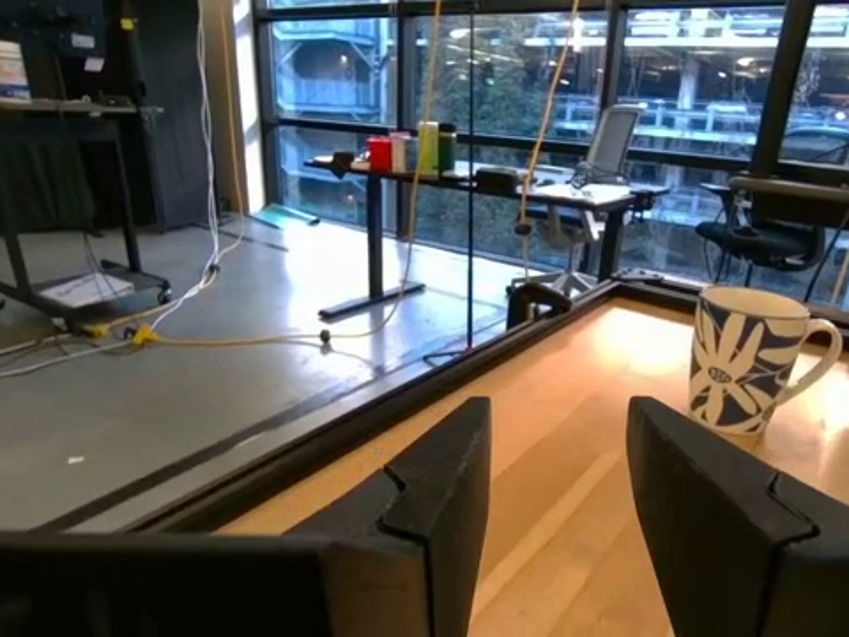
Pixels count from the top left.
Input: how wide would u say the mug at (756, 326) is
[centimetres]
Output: 11.2
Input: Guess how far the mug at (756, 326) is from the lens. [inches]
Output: 17.2
